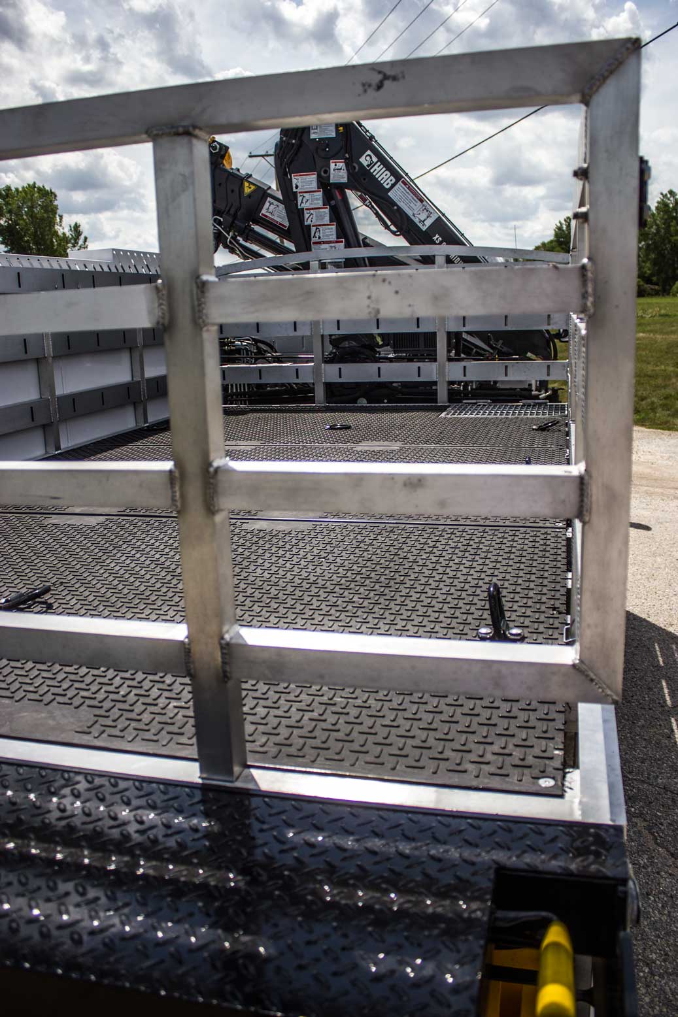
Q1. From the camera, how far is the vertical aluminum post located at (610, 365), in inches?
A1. Around 54.0 in.

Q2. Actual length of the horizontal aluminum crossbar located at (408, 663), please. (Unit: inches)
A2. That's around 16.9 in.

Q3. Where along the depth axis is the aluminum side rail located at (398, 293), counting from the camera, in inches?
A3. Estimated at 55.3 in.

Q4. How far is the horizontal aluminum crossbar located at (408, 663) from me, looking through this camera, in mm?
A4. It's roughly 1496 mm from the lens.

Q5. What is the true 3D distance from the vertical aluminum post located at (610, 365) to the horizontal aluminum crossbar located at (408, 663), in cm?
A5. I'd say 40.2 cm.

